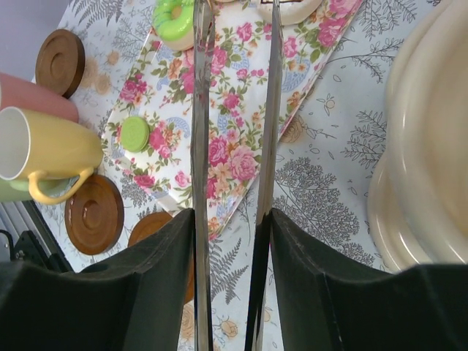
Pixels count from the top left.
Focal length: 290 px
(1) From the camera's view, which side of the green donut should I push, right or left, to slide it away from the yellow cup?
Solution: Left
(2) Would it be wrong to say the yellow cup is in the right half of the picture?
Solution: Yes
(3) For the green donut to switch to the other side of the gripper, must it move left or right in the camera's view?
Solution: Right
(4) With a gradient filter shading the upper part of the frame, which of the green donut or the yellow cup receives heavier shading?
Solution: The green donut
